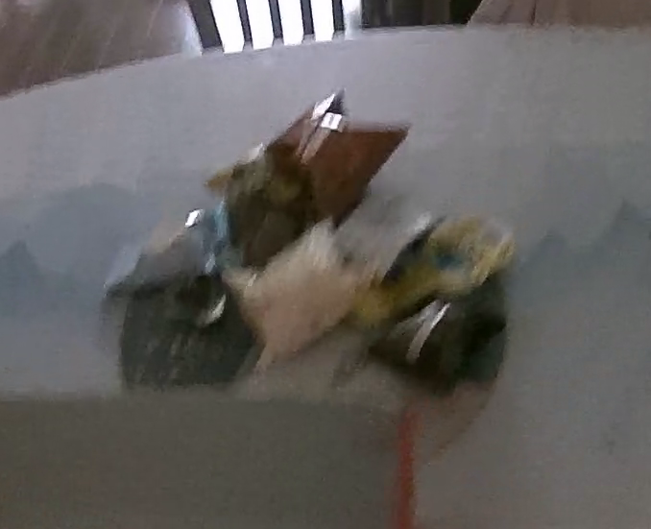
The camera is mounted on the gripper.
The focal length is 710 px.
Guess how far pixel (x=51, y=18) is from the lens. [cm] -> 255.1 cm
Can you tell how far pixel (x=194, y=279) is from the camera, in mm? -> 467 mm
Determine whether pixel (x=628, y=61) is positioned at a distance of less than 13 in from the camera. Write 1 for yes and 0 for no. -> 0
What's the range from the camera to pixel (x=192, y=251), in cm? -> 48.5 cm
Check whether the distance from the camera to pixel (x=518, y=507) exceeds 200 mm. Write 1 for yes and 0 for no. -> 1
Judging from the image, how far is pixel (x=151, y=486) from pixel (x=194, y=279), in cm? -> 16.6 cm
